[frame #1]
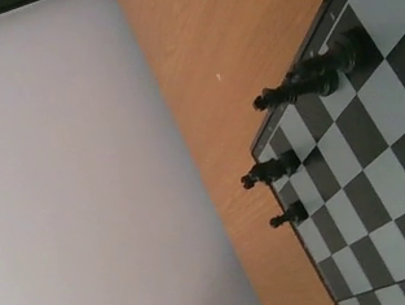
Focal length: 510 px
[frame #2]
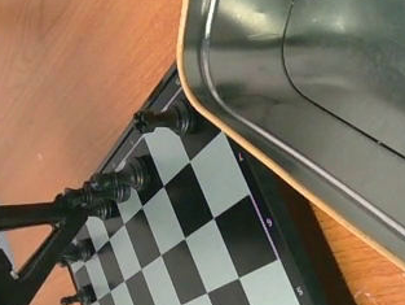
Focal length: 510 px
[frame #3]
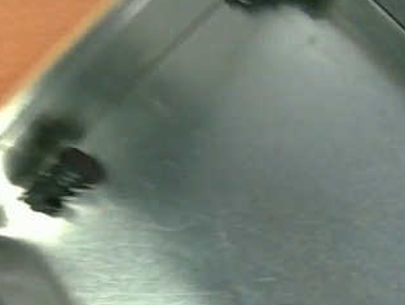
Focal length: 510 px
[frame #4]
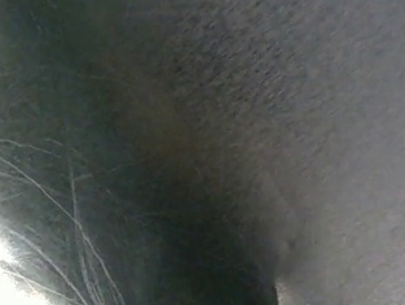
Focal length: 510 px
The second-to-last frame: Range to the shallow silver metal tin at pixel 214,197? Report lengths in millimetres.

188

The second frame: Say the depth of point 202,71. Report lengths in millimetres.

184

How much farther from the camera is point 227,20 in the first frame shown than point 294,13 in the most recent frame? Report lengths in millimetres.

327

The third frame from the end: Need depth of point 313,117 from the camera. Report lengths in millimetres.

191

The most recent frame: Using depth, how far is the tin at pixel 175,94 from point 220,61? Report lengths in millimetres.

9

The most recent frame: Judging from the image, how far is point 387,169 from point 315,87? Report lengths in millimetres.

20

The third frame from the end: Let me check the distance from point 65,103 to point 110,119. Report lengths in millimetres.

81

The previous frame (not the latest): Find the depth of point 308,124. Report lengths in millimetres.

185

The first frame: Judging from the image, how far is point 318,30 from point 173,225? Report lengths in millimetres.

482

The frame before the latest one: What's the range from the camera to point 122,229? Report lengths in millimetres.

193

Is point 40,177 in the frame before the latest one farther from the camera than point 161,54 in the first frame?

no

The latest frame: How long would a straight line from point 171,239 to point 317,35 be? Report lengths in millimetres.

43

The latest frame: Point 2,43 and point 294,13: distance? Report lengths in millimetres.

48

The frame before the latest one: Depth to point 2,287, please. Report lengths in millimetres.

198

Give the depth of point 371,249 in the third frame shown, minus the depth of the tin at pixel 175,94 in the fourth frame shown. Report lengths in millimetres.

86

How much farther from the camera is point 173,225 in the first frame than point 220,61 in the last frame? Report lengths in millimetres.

627

